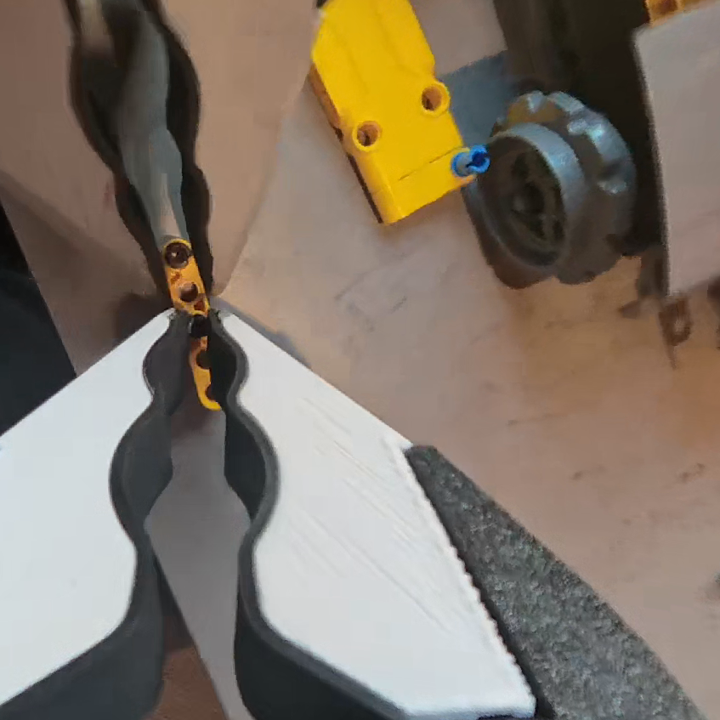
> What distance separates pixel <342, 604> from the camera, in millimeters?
Around 74 mm.
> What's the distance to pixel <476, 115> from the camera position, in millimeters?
Around 175 mm.
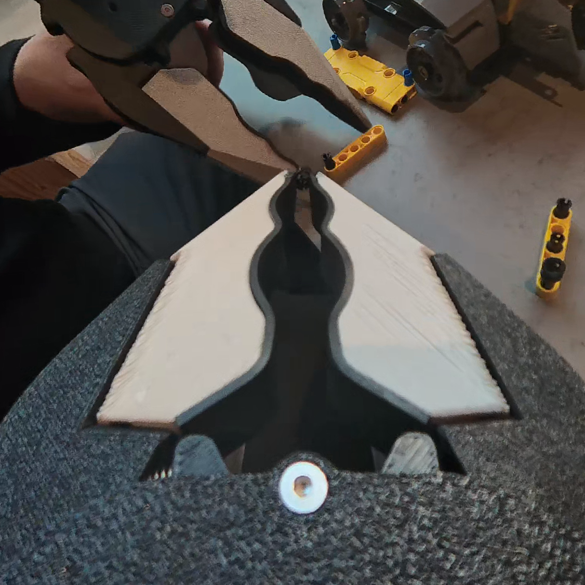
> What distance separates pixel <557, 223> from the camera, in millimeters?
Around 167 mm.
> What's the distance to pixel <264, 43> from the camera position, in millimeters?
Around 189 mm.
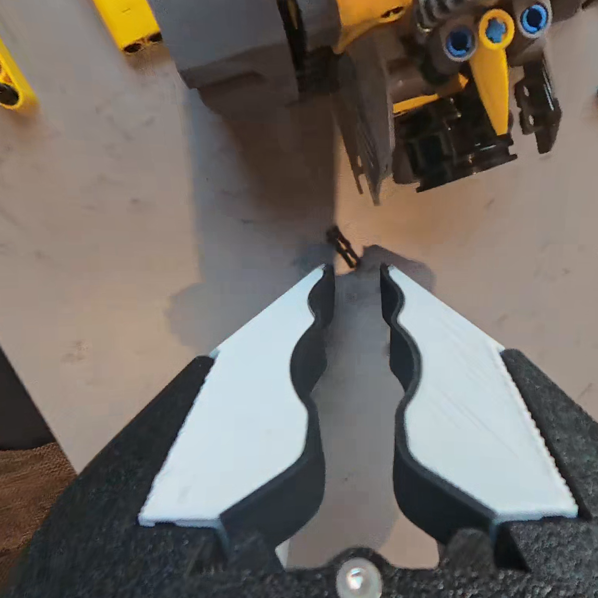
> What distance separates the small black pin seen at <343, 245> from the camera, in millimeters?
Around 151 mm.
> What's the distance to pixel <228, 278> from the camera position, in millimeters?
Around 160 mm.
